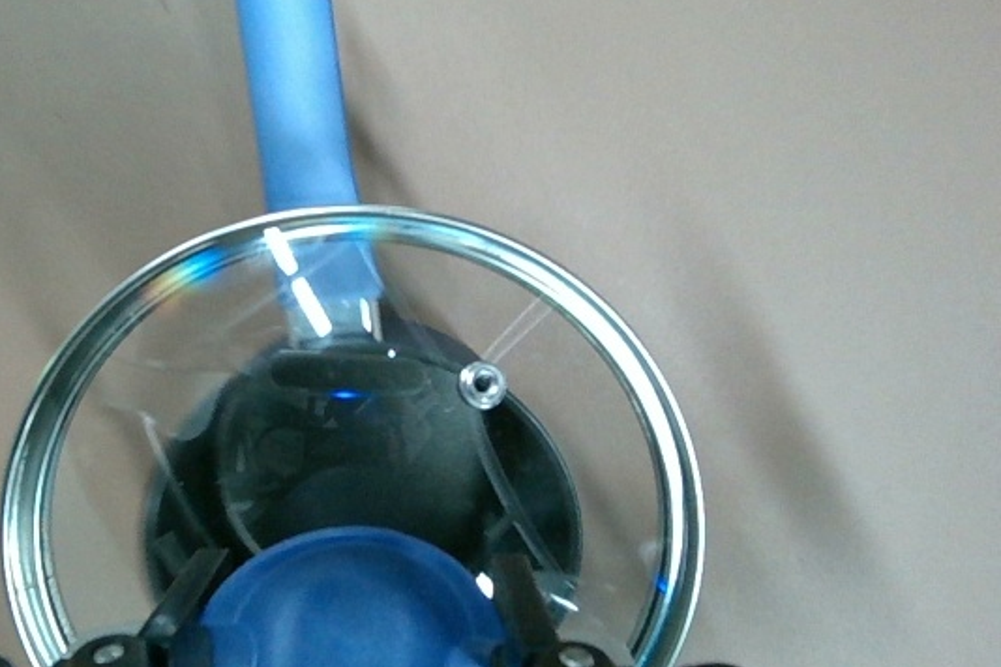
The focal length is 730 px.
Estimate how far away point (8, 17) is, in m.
0.31
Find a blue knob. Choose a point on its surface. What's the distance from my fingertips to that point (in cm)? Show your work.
Where the fingertips would meet: pixel (361, 616), depth ≈ 16.4 cm
Blue knob: pixel (349, 643), depth ≈ 13.9 cm
Ahead = object depth - fingertip depth = 13.9 - 16.4 = -2.5 cm
Right of the fingertips ≈ -0.1 cm
Down from the fingertips ≈ -0.4 cm
Distance = √(ahead² + right² + down²) = √((-2.5)² + (-0.1)² + (-0.4)²) = 2.5 cm
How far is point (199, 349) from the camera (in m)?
0.20
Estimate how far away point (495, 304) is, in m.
0.31
